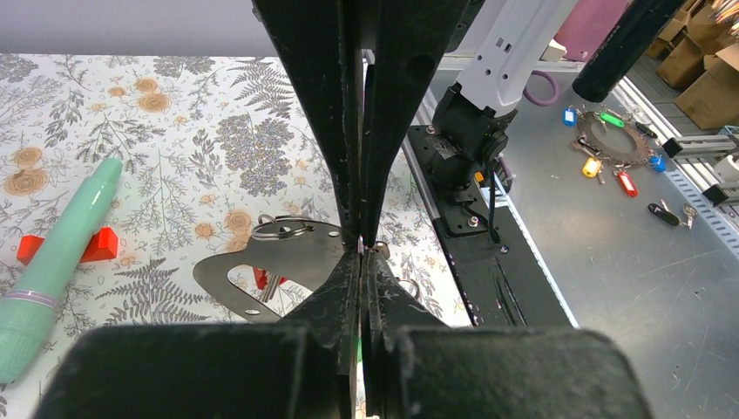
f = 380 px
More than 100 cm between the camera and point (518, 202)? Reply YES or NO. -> NO
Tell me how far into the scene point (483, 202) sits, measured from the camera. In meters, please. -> 0.525 m
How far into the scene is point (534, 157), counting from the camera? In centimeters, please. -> 61.3 cm
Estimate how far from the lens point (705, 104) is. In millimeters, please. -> 2333 mm
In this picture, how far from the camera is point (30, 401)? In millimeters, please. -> 313 mm
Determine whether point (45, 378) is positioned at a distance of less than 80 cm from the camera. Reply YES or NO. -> YES
